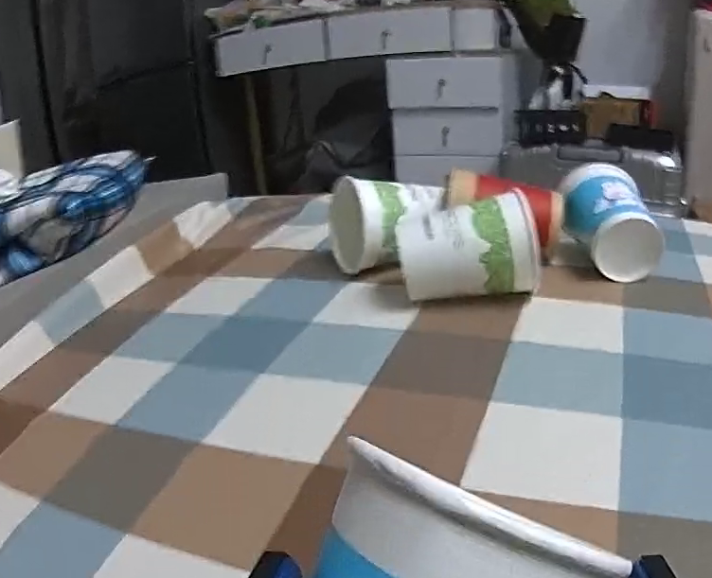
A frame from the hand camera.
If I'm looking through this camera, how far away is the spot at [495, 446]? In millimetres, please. 240 mm
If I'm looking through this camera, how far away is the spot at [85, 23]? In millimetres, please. 2041 mm
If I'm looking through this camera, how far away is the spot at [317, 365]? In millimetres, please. 322 mm
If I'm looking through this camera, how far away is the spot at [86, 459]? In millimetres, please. 268 mm
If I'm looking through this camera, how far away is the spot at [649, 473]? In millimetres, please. 209 mm
